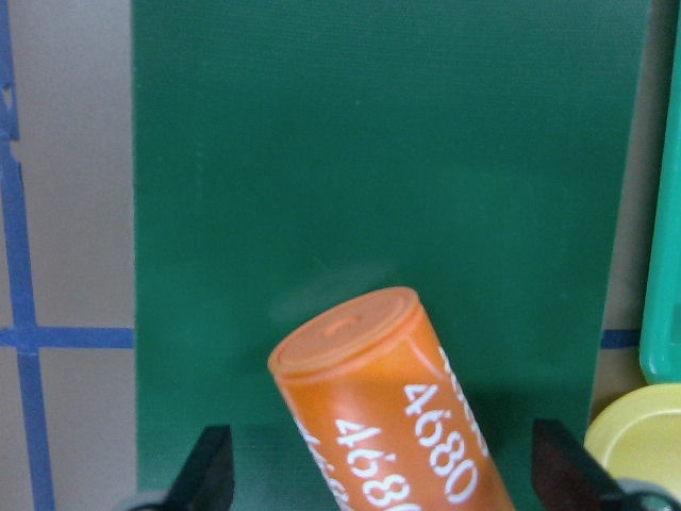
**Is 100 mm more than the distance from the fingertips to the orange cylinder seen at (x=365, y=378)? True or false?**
True

